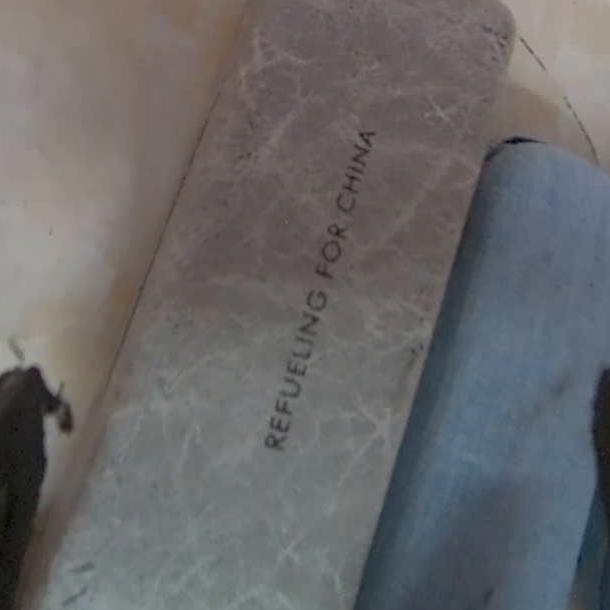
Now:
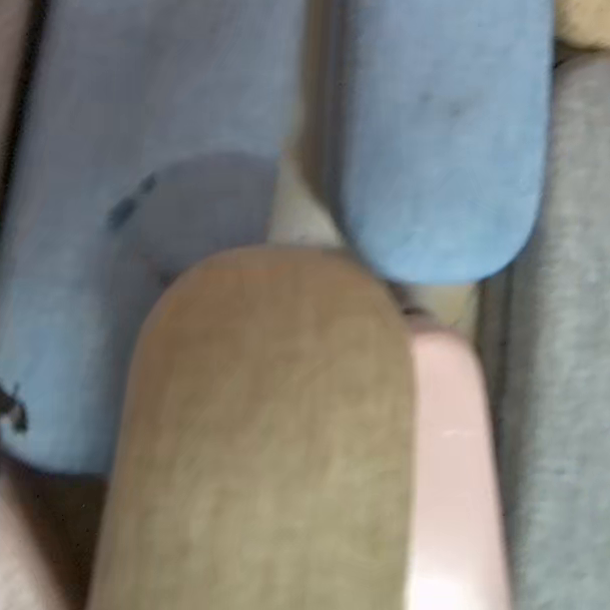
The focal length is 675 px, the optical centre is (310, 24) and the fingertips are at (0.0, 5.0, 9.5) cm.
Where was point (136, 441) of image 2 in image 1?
out of view
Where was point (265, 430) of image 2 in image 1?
out of view
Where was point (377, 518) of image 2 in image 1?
out of view
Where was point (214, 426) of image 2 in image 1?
out of view
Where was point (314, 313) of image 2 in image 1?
out of view
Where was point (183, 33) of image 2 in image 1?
[534, 445]
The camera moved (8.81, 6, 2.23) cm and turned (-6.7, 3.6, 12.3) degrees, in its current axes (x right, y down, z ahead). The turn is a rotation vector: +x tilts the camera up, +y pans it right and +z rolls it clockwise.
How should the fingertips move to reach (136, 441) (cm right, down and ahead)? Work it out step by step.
Match in image 1: out of view, so can't triangulate
Depth ≈ 11.9 cm
Right of the camera ≈ -3.1 cm
Down from the camera ≈ 6.9 cm
From the fingertips = (right, down, depth) − fingertips = (-3.1, 6.9, 11.9) − (0.0, 5.0, 9.5) = (-3.1, 1.9, 2.4) cm
Between the fingers? no
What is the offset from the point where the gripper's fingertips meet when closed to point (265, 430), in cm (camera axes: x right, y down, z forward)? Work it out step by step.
Match in image 1: out of view, so can't triangulate
Depth ≈ 12.1 cm
Right of the camera ≈ -0.8 cm
Down from the camera ≈ 6.8 cm
From the fingertips = (right, down, depth) − fingertips = (-0.8, 6.8, 12.1) − (0.0, 5.0, 9.5) = (-0.8, 1.8, 2.6) cm
Between the fingers? no
